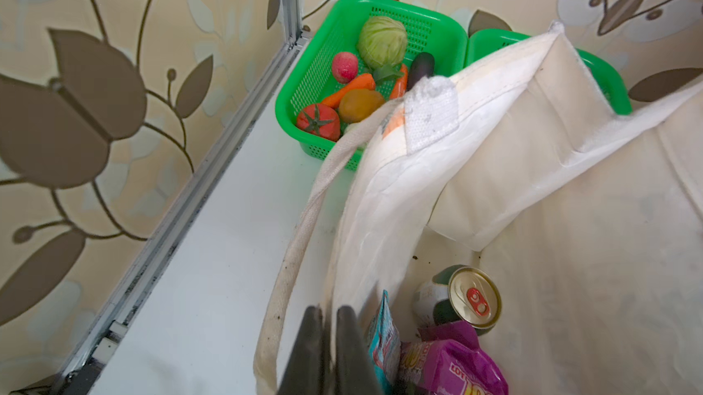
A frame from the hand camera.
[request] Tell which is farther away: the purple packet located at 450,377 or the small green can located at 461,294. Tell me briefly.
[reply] Probably the small green can.
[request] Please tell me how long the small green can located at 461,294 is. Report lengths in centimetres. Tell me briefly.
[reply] That's around 8.5 centimeters.
